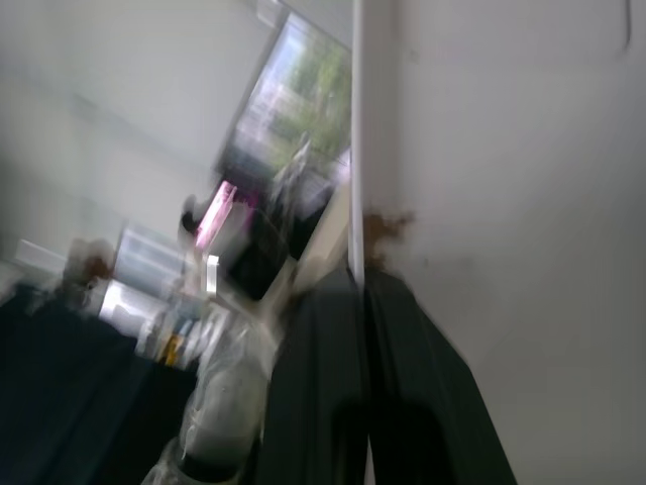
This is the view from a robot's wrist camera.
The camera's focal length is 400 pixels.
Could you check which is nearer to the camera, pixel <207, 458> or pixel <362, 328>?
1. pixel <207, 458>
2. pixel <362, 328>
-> 2. pixel <362, 328>
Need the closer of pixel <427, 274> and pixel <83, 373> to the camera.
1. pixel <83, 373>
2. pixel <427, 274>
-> 2. pixel <427, 274>
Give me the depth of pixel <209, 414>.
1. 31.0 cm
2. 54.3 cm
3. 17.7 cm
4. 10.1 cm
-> 1. 31.0 cm
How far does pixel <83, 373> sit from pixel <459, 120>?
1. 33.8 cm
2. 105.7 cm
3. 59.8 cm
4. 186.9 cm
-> 2. 105.7 cm
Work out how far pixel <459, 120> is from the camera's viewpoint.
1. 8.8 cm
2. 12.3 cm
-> 2. 12.3 cm
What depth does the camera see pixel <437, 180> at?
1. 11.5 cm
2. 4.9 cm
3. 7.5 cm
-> 1. 11.5 cm
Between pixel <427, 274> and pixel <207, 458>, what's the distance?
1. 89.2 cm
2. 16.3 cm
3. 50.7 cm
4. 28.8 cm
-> 4. 28.8 cm
